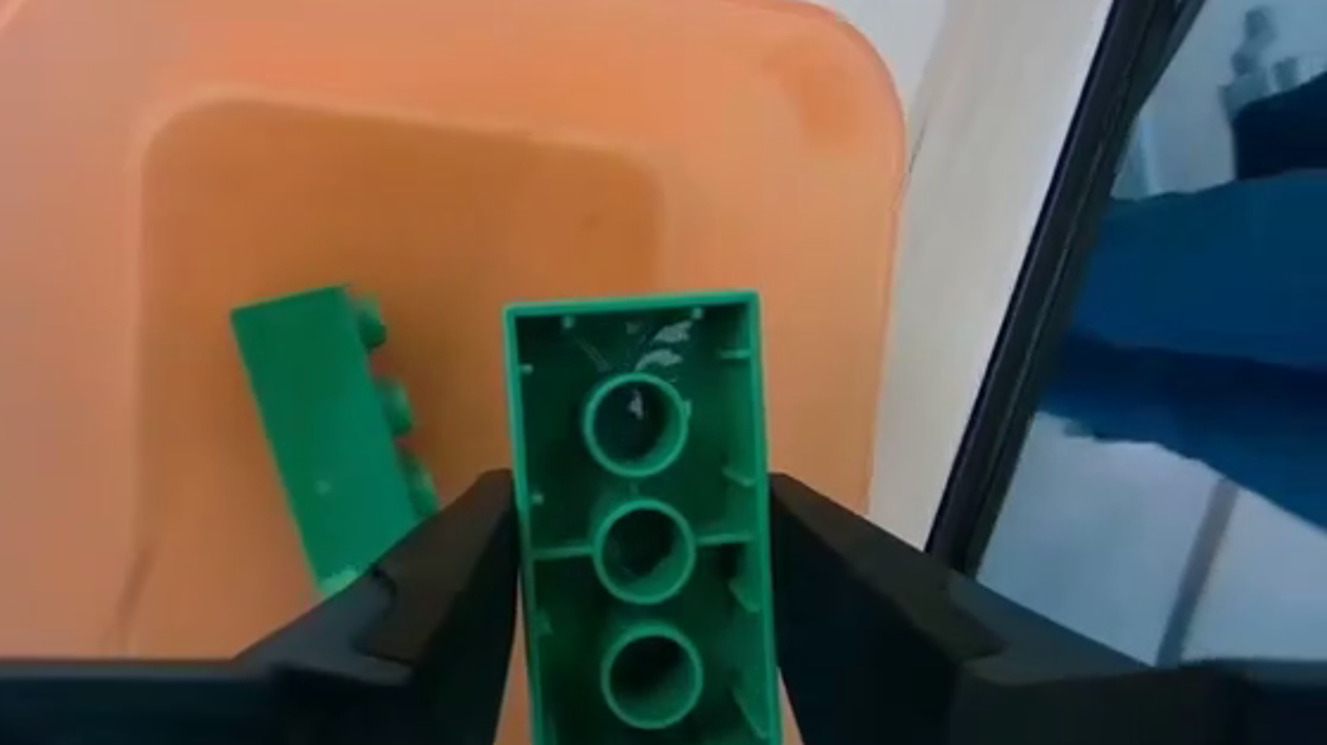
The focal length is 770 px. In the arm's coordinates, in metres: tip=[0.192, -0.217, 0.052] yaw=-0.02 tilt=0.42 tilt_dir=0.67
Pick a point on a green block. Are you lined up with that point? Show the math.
Green block: pixel (642, 421)
Going straight down, the gripper lands at: (646, 513)
Error right in the image ≈ -0.003 m
Error up in the image ≈ 0.014 m
Image right, in the arm's axes = (cos(yaw), sin(yaw)) = (cos(-0.02), sin(-0.02)) = (1.000, -0.020)
Image up, in the arm's axes = (-sin(yaw), cos(yaw)) = (0.020, 1.000)
Move = error right · image right + error up · image up = -0.003 · (1.000, -0.020) + 0.014 · (0.020, 1.000) = (-0.003, 0.014) m
New position = tip + move = (0.192, -0.217) + (-0.003, 0.014) = (0.189, -0.203) m
Distance to move = √((-0.003)² + 0.014²) = 0.014 m
Lined up (within 0.02 m)? 0.014 < 0.02, so yes
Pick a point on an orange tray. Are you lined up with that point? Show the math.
Orange tray: pixel (381, 207)
Going straight down, the gripper lands at: (646, 513)
Error right in the image ≈ -0.031 m
Error up in the image ≈ 0.050 m
Image right, in the arm's axes = (cos(yaw), sin(yaw)) = (cos(-0.02), sin(-0.02)) = (1.000, -0.020)
Image up, in the arm's axes = (-sin(yaw), cos(yaw)) = (0.020, 1.000)
Move = error right · image right + error up · image up = -0.031 · (1.000, -0.020) + 0.050 · (0.020, 1.000) = (-0.030, 0.051) m
New position = tip + move = (0.192, -0.217) + (-0.030, 0.051) = (0.162, -0.166) m
Distance to move = √((-0.030)² + 0.051²) = 0.059 m
Lined up (within 0.02 m)? 0.059 ≥ 0.02, so no
